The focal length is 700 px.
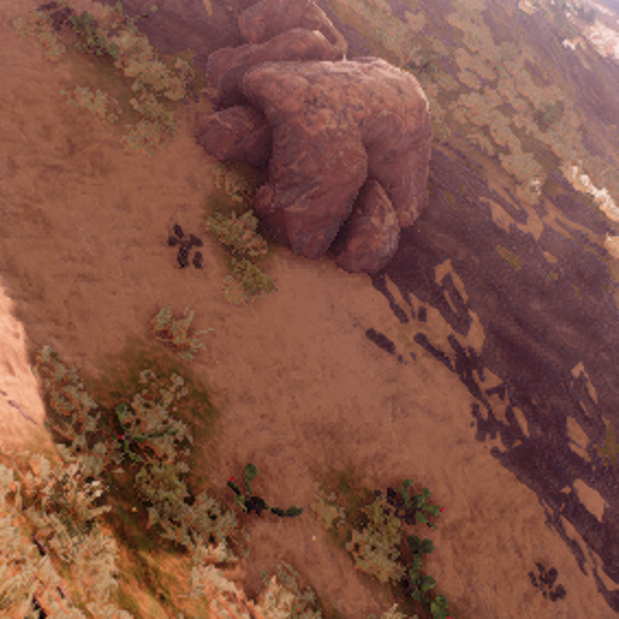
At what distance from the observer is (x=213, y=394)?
7857 millimetres

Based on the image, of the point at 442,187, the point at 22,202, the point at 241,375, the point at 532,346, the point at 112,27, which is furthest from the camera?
the point at 442,187

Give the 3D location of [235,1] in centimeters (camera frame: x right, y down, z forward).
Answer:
(-152, -615, 1369)

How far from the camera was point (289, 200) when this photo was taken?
10.9 metres

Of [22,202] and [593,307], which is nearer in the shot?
[22,202]

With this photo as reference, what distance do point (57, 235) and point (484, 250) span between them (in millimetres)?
8451

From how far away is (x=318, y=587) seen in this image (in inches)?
274

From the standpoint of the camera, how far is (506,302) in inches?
517

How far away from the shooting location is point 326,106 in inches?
437

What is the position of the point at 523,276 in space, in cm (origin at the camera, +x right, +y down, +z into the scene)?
(400, -64, 1366)

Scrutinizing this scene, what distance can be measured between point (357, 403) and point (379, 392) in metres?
0.60

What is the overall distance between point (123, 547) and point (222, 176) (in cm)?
722

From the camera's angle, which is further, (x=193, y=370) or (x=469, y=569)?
(x=469, y=569)

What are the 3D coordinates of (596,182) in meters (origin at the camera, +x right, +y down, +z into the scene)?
(7.04, -3.18, 18.00)

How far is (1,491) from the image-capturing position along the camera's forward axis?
4.22 meters

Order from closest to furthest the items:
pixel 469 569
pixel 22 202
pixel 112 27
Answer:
pixel 22 202
pixel 469 569
pixel 112 27

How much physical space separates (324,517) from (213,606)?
2434 millimetres

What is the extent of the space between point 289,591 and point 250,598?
380 millimetres

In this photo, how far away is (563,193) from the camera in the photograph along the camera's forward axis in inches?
633

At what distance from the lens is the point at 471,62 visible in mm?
17998

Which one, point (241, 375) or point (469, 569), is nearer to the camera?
point (241, 375)

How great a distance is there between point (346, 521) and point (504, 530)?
332 cm

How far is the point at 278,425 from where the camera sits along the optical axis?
330 inches
